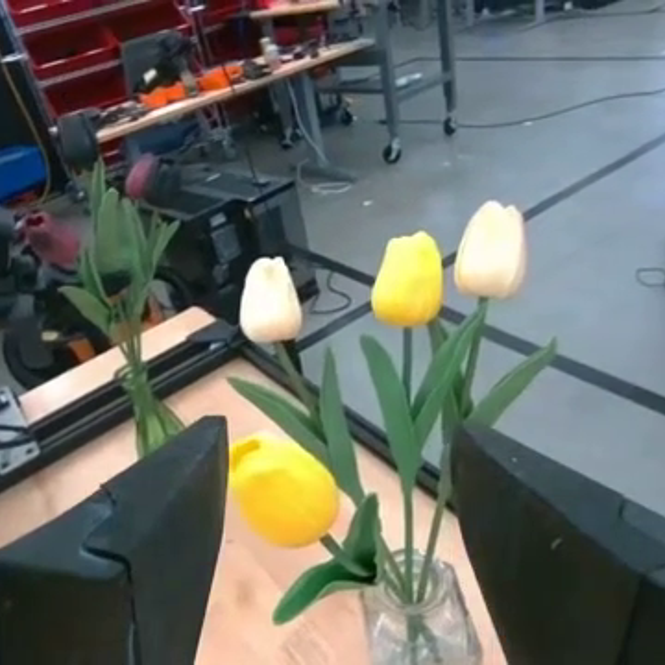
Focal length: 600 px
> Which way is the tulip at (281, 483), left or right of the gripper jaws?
left
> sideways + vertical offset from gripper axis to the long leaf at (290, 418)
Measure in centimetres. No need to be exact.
1 centimetre left; 10 centimetres down
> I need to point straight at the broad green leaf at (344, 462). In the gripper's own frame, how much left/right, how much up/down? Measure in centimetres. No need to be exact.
2 centimetres right; 13 centimetres down
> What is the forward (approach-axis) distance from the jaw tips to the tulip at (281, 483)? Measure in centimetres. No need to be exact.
7 centimetres
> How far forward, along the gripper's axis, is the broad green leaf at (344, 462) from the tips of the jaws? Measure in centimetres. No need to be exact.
19 centimetres
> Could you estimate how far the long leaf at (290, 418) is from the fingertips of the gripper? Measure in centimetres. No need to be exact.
22 centimetres
